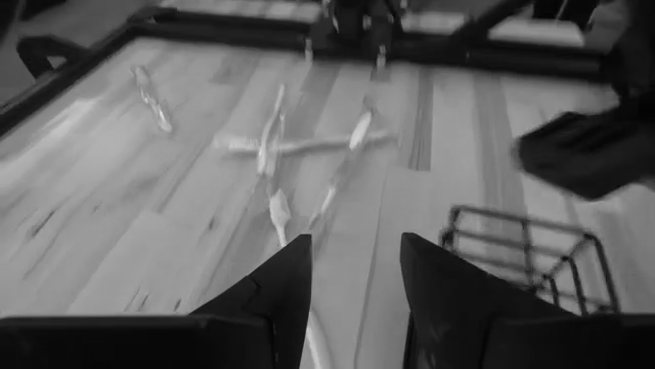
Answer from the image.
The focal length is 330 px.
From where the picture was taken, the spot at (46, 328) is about 35 mm away.
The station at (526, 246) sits 280 mm from the camera.
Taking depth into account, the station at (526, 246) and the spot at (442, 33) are 343 mm apart.
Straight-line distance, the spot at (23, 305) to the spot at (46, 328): 308 mm.
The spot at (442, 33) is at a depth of 484 mm.
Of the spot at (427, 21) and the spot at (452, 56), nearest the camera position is the spot at (452, 56).
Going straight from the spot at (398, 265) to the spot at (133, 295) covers 210 mm.
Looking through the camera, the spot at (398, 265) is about 270 mm away.
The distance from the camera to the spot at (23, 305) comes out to 251 mm.
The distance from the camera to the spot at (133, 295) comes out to 256 mm.
